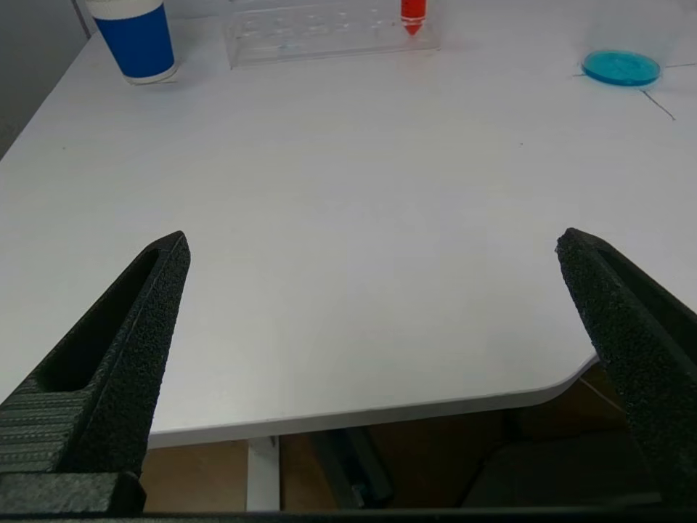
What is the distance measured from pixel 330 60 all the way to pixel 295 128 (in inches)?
5.25

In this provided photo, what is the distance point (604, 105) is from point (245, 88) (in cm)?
33.7

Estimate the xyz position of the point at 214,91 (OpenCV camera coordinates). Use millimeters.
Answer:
(-136, -172, 470)

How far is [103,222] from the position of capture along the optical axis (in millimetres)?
348

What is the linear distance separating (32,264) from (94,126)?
17.8cm

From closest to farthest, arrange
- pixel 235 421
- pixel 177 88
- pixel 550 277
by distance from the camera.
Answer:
pixel 235 421 → pixel 550 277 → pixel 177 88

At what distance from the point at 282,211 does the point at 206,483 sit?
0.581 m

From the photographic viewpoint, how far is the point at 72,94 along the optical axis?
0.486m

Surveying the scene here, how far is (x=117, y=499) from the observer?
61mm

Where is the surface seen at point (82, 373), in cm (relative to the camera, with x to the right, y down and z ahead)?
(-4.7, 2.0, 8.2)

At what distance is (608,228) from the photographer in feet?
1.025

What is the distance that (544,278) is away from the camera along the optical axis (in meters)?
0.288

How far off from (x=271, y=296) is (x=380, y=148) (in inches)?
6.58

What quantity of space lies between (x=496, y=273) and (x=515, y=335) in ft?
0.149

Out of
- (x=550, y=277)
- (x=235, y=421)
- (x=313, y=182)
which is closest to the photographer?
(x=235, y=421)

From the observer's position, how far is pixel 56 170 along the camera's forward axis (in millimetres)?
397

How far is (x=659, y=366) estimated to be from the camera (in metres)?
0.082

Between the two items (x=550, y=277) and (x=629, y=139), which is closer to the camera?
(x=550, y=277)

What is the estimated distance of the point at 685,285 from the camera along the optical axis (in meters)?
0.279

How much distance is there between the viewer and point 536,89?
0.436 meters

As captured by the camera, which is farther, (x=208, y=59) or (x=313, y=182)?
(x=208, y=59)

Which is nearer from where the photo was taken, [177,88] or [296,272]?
[296,272]

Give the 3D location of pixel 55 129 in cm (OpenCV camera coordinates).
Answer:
(-28.1, -12.7, 44.1)
